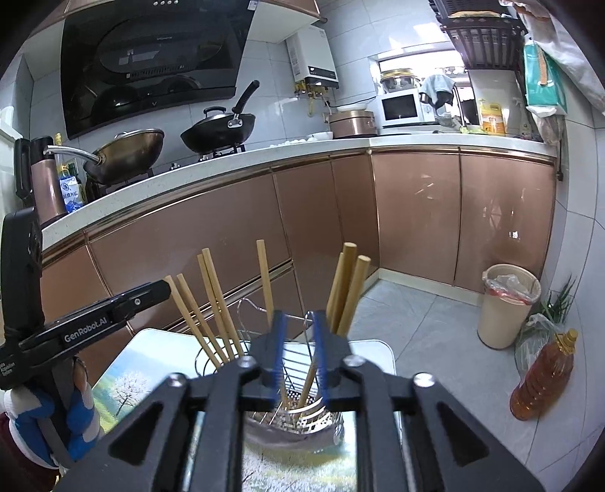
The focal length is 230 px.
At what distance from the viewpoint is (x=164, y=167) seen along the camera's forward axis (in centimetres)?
91.6

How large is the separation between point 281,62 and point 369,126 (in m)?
0.76

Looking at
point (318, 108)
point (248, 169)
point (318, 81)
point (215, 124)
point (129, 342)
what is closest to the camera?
point (129, 342)

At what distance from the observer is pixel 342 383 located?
0.07m

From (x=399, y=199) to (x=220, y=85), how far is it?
1.07 meters

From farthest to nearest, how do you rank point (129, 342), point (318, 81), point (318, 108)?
point (318, 108)
point (318, 81)
point (129, 342)

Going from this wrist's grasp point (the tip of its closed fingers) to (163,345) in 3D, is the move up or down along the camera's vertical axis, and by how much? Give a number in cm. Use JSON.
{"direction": "down", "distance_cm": 16.7}

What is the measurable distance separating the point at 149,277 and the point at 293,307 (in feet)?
1.75

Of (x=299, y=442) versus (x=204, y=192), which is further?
(x=204, y=192)

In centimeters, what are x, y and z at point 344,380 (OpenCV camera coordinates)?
(1.6, 4.5, 7.4)

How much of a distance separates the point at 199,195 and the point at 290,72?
1306 millimetres

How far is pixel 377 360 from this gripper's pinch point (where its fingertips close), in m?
0.26

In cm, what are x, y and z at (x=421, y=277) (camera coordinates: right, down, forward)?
(64.0, 12.0, 110.1)

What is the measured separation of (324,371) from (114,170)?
31.82 inches

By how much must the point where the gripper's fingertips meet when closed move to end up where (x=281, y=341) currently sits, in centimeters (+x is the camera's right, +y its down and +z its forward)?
(-0.9, 0.0, -3.5)

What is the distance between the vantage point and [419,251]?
41.34 inches

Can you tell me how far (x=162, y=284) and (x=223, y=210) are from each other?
461mm

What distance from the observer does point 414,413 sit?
0.06 meters

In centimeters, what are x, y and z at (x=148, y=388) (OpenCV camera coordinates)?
(-28.5, 25.2, 31.7)

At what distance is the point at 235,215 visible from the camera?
0.63m

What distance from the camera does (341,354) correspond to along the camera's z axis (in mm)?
86

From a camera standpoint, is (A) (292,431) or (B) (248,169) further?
(B) (248,169)

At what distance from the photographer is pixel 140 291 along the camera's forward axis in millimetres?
152

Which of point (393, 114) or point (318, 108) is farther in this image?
point (318, 108)

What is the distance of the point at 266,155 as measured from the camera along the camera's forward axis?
2.124 feet

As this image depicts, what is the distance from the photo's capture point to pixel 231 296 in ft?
2.20

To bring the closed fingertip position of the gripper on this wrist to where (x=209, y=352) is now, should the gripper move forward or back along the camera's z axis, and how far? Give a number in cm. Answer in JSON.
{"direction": "forward", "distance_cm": 9.0}
